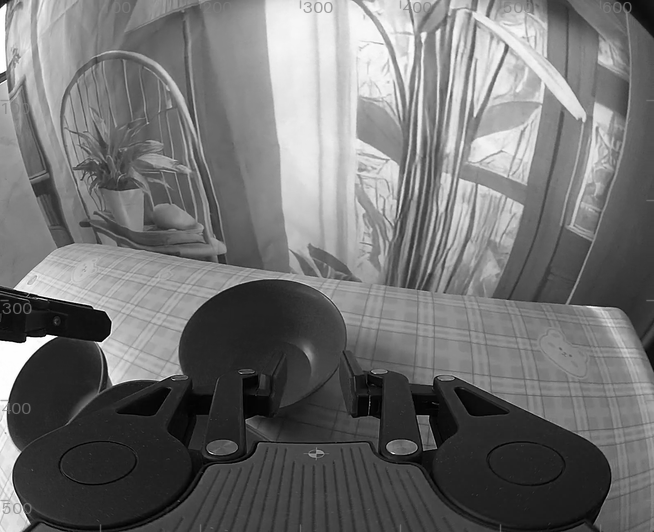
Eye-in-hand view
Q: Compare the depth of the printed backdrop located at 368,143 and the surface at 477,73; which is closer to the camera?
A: the surface at 477,73
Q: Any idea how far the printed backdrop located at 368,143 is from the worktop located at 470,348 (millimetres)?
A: 226 millimeters
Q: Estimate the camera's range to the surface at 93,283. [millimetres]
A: 341 millimeters
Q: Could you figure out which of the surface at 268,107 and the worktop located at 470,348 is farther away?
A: the surface at 268,107
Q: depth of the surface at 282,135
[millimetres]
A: 320 millimeters
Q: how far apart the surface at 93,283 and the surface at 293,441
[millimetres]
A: 339 millimeters
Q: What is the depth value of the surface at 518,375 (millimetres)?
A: 212 millimeters
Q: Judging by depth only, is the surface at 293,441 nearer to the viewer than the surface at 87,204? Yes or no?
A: yes
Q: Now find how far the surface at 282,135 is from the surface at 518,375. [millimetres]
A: 342 millimeters
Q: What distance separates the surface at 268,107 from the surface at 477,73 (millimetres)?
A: 223 millimeters
